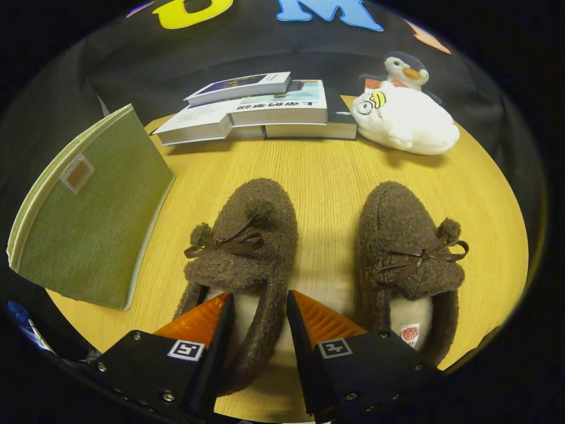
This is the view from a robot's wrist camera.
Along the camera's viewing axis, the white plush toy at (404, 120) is 21.4 cm out.
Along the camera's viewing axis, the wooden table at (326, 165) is 26.9 cm out.
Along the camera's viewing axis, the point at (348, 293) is 16.2 cm out.
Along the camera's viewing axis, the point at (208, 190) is 26.9 cm out.
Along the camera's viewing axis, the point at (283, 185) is 25.4 cm out.
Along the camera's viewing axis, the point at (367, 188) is 23.4 cm out.
